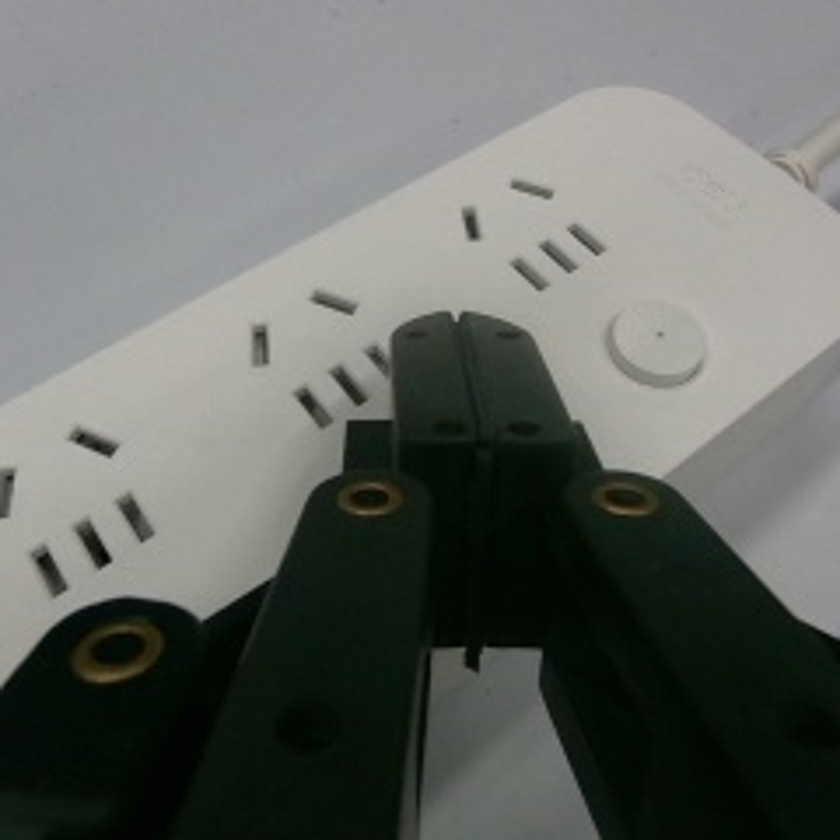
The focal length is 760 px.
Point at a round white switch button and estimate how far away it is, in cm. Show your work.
Position in the image: (656, 344)
Edge pixels: (607, 344), (705, 344)
Span in pixels = 705 − 607 = 98 px
Physical span ≈ 1.5 cm
Distance from the camera = focal length × physical span / span in pixels = 760 × 1.5 / 98 = 11.6 cm
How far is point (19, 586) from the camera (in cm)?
10.0
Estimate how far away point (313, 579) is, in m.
0.07
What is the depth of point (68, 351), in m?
0.16
